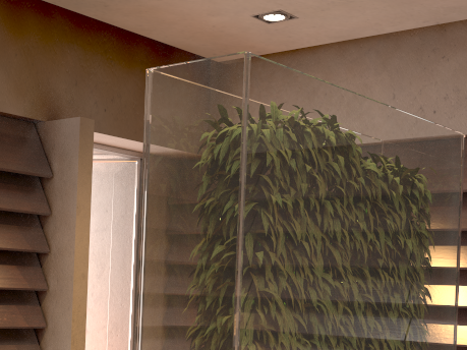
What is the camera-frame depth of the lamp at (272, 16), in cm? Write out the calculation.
Edges: (254, 16), (296, 17)
Physical size across the line of sight ≈ 20.3 cm
Apparent size = √((296 − 254)² + (17 − 16)²) = 42 px
Focal length ≈ 900 px
Depth = focal length × physical size ÷ apparent size = 900 × 20.3 ÷ 42 = 435.0 cm
